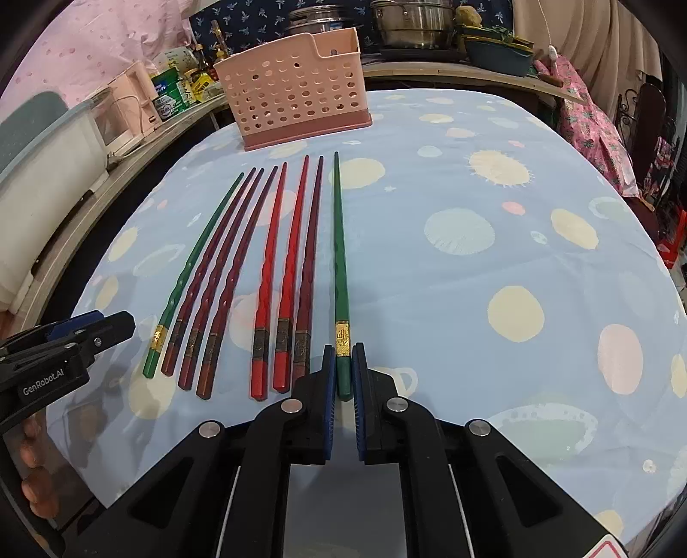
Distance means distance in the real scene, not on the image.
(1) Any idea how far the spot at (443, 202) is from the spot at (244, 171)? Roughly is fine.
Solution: 23cm
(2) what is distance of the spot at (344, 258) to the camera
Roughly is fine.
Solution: 17cm
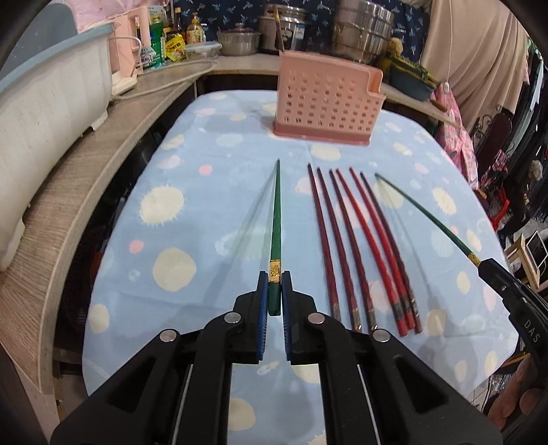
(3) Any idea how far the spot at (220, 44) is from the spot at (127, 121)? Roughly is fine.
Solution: 61cm
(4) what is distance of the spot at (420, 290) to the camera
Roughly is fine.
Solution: 20cm
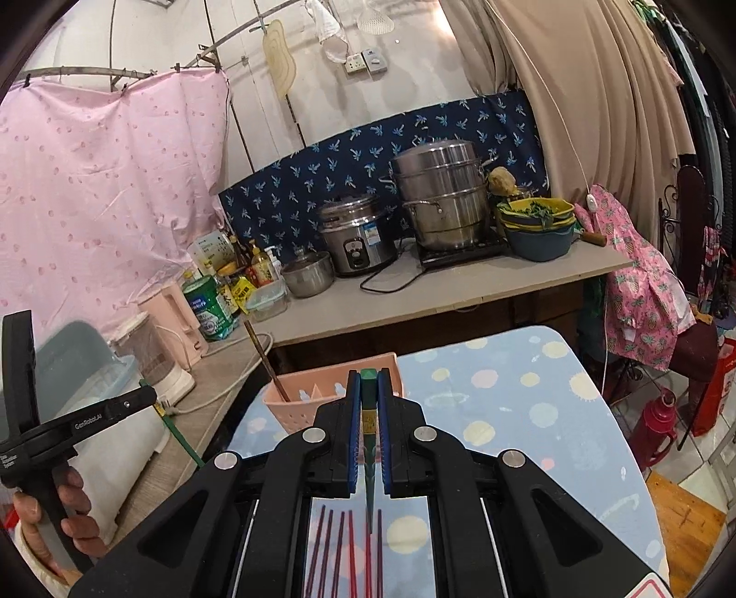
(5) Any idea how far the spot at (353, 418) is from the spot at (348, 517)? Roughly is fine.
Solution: 33cm
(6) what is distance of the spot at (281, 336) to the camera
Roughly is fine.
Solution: 78cm
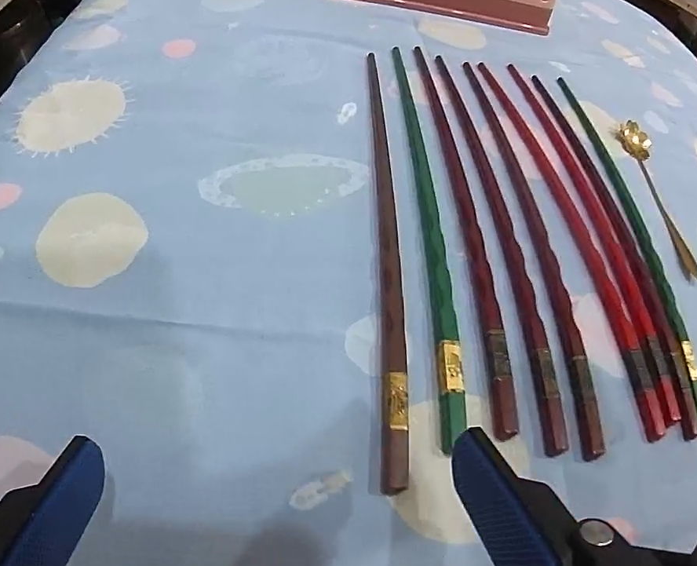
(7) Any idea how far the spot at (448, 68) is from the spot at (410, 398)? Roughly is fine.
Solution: 21cm
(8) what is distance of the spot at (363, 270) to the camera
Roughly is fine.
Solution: 19cm
